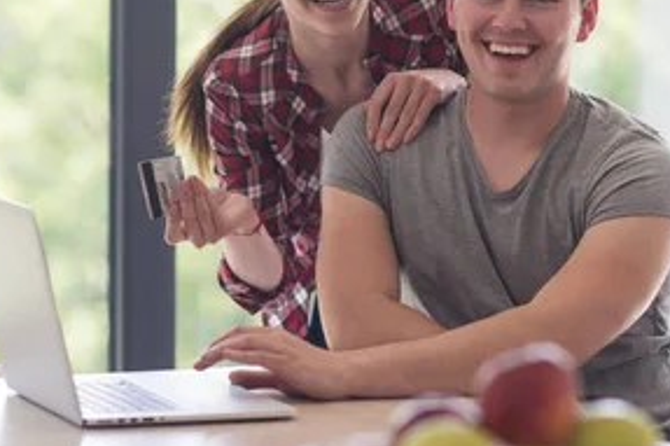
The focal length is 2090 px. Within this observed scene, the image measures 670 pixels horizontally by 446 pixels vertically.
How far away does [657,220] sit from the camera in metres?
2.66

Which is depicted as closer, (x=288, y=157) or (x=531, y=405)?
(x=531, y=405)

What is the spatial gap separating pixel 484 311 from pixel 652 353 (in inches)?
8.9

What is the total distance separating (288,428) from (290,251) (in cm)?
107

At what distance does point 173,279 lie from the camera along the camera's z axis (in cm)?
394

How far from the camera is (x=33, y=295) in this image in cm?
236

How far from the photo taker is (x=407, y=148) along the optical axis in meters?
2.84

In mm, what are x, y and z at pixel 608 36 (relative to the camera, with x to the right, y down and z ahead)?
(567, -388, 4319)

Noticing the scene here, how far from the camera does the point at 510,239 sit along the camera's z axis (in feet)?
8.99

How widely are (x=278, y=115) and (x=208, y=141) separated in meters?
0.18

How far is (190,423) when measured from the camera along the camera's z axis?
2353 mm

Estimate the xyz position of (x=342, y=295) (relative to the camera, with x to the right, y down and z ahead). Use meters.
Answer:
(0.01, 0.09, 2.74)

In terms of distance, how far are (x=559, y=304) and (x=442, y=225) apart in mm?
284

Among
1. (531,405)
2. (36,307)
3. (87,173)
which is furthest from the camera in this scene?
(87,173)

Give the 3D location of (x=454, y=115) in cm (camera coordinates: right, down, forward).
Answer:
(16, -15, 287)

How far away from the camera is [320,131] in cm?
324

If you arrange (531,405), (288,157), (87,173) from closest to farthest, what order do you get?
(531,405) < (288,157) < (87,173)

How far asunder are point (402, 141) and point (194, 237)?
0.32 meters

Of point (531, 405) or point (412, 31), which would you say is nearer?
point (531, 405)

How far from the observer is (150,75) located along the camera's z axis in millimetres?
3882

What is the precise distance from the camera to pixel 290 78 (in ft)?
10.5

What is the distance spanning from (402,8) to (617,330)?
89cm

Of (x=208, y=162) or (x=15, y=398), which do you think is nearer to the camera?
(x=15, y=398)
